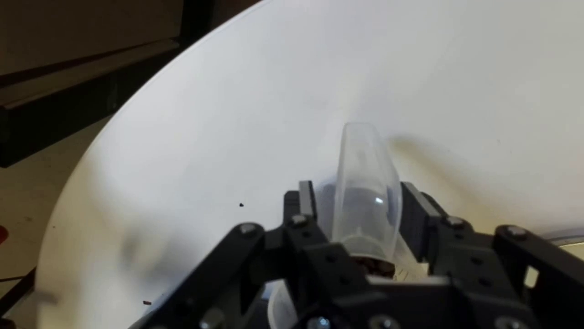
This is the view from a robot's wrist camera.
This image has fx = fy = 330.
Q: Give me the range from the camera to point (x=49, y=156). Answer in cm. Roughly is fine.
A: Around 131 cm
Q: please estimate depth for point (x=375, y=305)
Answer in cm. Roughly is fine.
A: Around 8 cm
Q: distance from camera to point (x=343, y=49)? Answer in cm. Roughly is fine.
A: Around 20 cm
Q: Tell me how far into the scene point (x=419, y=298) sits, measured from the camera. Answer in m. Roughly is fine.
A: Around 0.09 m
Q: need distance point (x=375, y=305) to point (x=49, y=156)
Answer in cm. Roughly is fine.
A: Around 157 cm
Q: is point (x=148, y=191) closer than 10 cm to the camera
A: No
